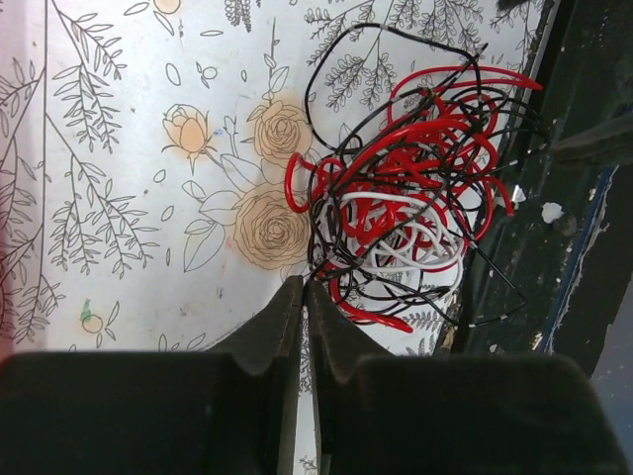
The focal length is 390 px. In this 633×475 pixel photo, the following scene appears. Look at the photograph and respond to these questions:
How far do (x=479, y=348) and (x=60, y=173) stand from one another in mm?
241

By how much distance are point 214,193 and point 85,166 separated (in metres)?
0.049

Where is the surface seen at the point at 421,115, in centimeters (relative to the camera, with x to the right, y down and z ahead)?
(4.9, -5.4, 16.7)

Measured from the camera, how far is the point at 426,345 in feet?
0.730

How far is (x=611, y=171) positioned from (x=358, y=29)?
7.17 inches

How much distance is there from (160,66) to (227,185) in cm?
5.2

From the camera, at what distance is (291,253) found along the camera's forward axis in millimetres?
183

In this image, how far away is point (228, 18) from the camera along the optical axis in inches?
5.88

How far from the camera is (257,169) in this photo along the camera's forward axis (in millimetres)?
168

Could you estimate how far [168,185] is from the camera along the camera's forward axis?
0.520ft

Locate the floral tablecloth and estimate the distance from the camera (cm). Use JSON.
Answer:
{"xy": [120, 198], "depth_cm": 15.4}

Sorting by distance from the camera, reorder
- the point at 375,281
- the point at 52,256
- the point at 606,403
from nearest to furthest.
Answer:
the point at 606,403 < the point at 52,256 < the point at 375,281

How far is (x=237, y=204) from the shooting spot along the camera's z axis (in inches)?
6.65

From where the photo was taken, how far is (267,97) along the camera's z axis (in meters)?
0.161

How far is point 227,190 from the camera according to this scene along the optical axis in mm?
166

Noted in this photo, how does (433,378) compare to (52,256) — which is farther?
(52,256)

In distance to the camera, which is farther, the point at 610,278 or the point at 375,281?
the point at 610,278

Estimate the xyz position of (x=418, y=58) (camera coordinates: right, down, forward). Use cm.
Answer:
(5.0, -8.3, 17.6)
